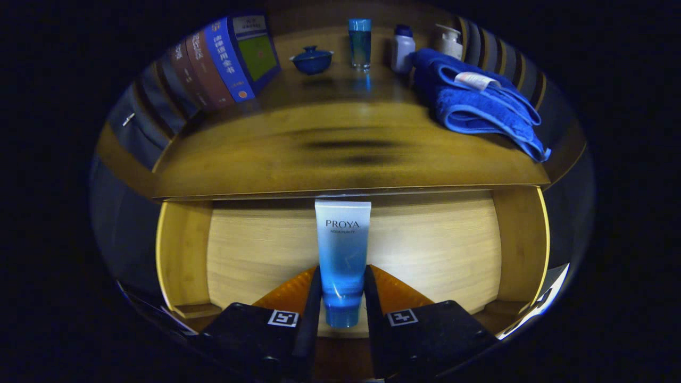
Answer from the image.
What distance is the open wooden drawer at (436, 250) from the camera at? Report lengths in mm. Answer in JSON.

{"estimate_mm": 192}

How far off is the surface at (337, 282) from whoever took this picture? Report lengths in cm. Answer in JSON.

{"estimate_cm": 11.4}

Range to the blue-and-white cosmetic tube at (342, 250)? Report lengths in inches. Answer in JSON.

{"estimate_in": 4.4}

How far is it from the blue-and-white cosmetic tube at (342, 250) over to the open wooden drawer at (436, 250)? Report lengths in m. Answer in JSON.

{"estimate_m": 0.148}

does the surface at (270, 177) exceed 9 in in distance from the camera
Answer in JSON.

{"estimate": false}

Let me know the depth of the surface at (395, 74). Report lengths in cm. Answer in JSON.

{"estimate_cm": 21.3}

